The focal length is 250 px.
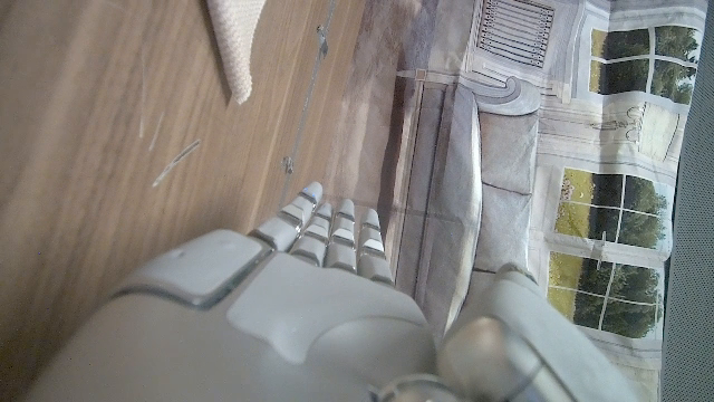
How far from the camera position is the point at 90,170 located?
0.095 meters

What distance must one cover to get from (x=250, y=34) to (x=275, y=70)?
0.062 meters

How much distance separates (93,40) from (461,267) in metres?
0.611

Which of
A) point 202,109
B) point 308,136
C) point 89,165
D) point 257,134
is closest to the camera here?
point 89,165

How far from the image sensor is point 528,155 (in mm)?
621

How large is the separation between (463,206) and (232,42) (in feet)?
1.749

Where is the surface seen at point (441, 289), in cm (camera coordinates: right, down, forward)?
(18.7, 17.3, 58.0)

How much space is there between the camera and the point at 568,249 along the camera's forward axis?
1.960ft

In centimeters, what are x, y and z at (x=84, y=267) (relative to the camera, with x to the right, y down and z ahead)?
(-11.2, 2.2, 10.1)

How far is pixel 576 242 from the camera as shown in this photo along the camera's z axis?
59.2 cm

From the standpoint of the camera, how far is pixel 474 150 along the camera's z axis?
0.588 m

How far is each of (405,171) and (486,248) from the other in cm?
24.8

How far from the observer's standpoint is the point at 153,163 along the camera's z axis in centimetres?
12.2

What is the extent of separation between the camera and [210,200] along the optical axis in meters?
0.175

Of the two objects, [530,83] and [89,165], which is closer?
[89,165]

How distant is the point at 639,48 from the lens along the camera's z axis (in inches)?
24.16

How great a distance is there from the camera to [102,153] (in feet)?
0.321

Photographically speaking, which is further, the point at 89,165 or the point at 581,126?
the point at 581,126

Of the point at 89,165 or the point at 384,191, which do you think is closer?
the point at 89,165

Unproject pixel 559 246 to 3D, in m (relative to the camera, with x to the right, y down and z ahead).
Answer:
(0.482, 0.082, 0.603)

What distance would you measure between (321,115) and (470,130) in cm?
36.1

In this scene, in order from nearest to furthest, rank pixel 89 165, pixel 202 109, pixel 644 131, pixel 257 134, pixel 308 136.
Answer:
pixel 89 165 → pixel 202 109 → pixel 257 134 → pixel 308 136 → pixel 644 131

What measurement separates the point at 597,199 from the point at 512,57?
377 mm
